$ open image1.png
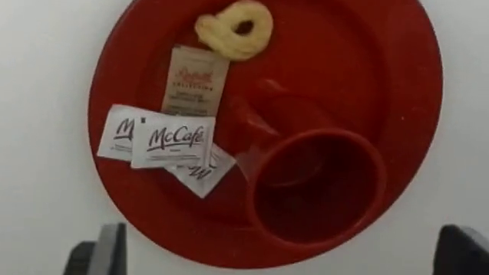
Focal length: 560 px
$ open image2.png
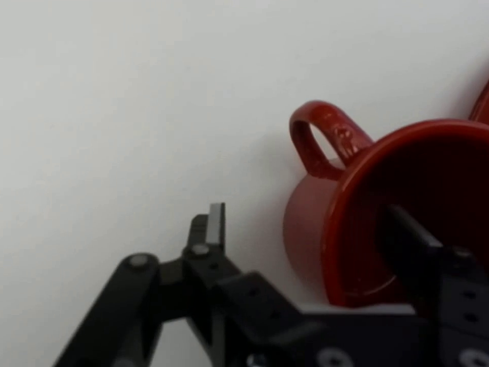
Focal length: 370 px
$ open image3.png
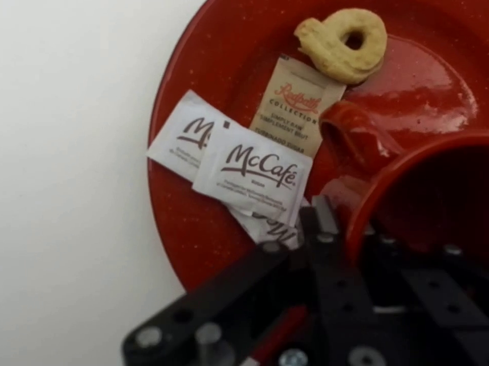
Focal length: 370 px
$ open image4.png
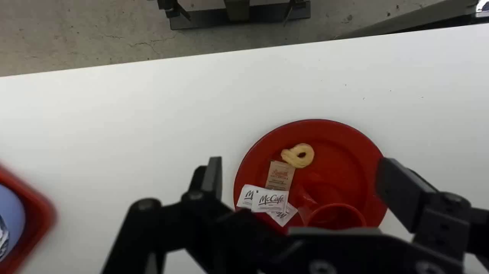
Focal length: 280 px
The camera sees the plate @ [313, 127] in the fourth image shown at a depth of 45 centimeters.
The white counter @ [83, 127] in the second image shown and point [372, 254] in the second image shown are 17 centimeters apart.
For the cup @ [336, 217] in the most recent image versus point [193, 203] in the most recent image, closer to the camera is point [193, 203] in the most recent image.
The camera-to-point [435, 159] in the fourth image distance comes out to 47 centimeters.
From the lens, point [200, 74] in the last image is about 44 centimeters away.
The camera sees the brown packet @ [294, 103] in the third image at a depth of 21 centimeters.
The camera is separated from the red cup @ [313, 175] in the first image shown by 46 centimeters.
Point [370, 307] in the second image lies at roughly 20 centimeters from the camera.
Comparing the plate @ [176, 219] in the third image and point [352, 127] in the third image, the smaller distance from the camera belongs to point [352, 127] in the third image.
